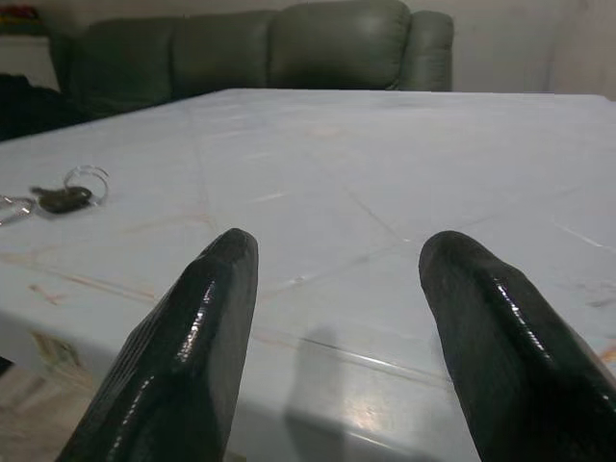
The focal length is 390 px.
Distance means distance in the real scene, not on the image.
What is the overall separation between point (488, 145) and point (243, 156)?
267 mm

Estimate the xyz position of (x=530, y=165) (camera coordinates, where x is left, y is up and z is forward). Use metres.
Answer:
(-0.209, 0.056, 0.364)

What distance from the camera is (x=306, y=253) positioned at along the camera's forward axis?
0.228m

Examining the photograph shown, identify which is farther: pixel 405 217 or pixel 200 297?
pixel 405 217

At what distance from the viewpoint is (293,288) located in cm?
19.7

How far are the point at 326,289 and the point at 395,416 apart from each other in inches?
2.94

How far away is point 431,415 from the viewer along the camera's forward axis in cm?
13.1

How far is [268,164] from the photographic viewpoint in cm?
38.9

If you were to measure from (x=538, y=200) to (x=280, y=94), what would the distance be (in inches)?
25.87

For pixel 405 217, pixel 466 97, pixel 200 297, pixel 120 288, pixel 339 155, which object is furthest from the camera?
pixel 466 97

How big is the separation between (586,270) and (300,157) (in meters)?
0.271

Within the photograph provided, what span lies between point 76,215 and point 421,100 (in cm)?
62.4

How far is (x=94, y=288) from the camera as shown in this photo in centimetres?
20.3

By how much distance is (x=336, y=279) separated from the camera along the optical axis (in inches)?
7.99

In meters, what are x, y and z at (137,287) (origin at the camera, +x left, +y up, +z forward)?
(0.087, -0.032, 0.202)

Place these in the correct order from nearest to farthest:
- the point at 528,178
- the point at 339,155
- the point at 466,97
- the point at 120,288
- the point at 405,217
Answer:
the point at 120,288 < the point at 405,217 < the point at 528,178 < the point at 339,155 < the point at 466,97

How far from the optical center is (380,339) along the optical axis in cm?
16.4

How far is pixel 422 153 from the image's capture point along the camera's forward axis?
16.13 inches

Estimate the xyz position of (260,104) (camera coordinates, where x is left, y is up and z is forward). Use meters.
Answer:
(0.089, 0.234, 0.760)

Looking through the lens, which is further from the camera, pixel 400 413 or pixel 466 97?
pixel 466 97

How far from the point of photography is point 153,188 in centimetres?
33.1

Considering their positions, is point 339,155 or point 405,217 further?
point 339,155

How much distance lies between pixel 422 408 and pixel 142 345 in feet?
0.353
